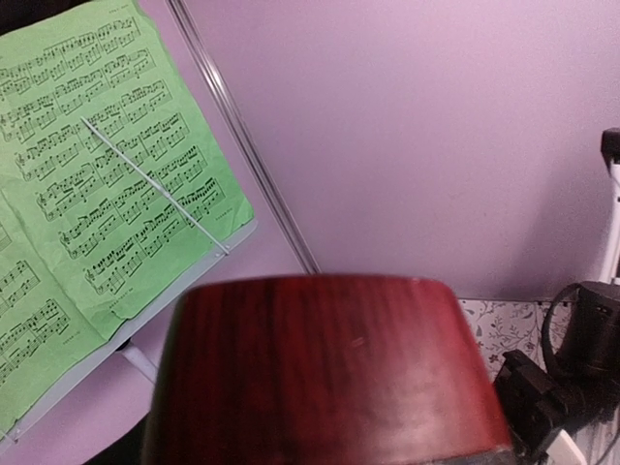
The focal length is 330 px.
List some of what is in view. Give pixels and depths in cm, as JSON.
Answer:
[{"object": "pale blue music stand", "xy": [145, 312], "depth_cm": 27.8}]

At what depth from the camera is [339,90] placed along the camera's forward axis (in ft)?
2.033

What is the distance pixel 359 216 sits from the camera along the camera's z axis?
0.790 metres

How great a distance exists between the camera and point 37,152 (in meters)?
0.210

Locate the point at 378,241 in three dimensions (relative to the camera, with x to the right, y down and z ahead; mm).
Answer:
(175, 32, 803)

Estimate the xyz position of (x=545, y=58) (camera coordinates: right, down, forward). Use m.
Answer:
(0.370, -0.263, 0.373)

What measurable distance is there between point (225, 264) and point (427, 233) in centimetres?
48.6

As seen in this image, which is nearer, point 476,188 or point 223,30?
point 476,188

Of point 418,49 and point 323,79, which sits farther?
point 323,79

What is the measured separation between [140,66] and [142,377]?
2.036 ft

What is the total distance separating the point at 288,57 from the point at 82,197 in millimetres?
536

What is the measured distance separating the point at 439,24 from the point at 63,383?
68.4cm

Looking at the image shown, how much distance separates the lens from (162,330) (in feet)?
2.157

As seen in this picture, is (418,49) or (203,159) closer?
(203,159)

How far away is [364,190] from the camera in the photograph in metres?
0.735

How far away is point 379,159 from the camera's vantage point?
667 millimetres

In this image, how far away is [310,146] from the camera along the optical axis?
0.746 meters

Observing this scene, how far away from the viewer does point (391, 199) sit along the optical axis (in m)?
0.708
